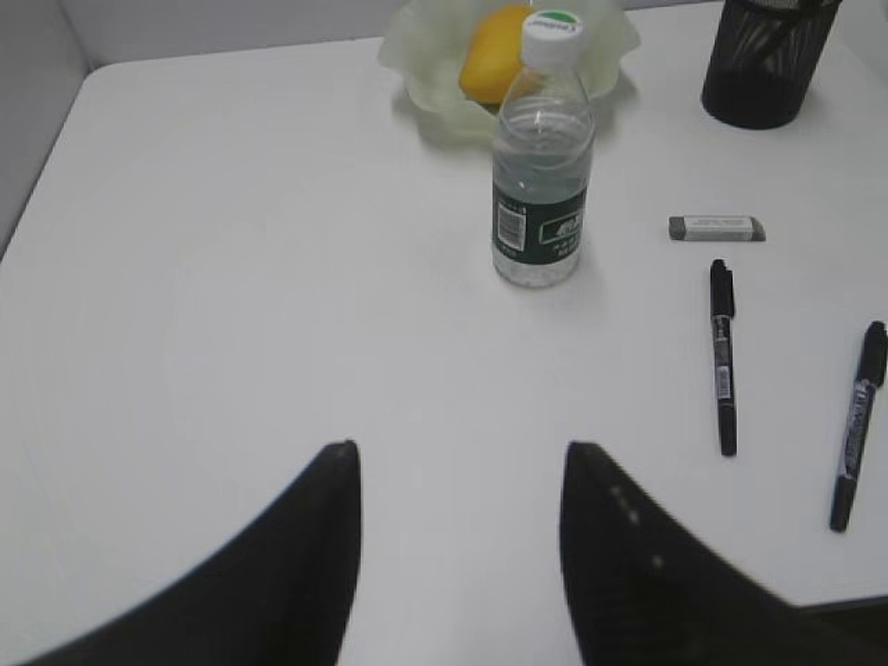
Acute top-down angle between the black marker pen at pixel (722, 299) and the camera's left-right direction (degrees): 77
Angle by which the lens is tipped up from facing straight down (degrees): 38
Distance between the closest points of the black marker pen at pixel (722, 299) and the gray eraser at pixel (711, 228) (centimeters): 2.9
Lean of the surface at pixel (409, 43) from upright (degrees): 38
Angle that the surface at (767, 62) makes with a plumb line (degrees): 2
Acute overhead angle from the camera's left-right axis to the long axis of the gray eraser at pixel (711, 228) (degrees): 6
